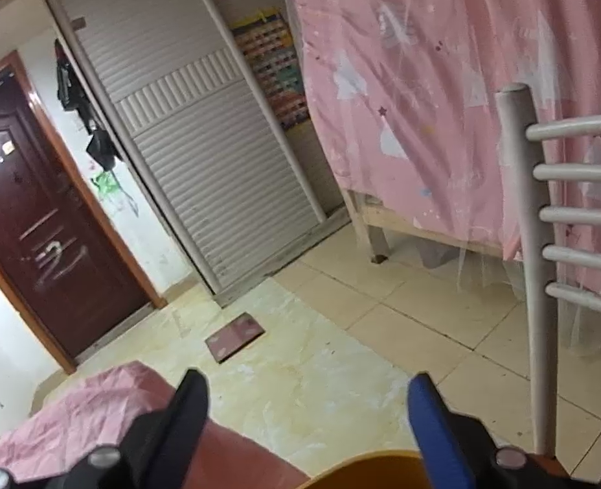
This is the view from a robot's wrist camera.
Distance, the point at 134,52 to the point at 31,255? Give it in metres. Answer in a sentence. The segment joining the point at 134,52 and the point at 31,255 has a length of 1.51 m.
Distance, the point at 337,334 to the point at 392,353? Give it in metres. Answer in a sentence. The segment joining the point at 337,334 and the point at 392,353 has a length of 0.29 m.
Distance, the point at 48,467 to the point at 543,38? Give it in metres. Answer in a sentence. The segment joining the point at 48,467 and the point at 543,38 has a length of 1.09 m.
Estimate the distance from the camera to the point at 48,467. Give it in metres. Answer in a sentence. The range from the camera to the point at 48,467 is 0.26 m.
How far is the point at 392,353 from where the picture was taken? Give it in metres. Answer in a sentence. In this image, the depth of the point at 392,353 is roughly 1.29 m.
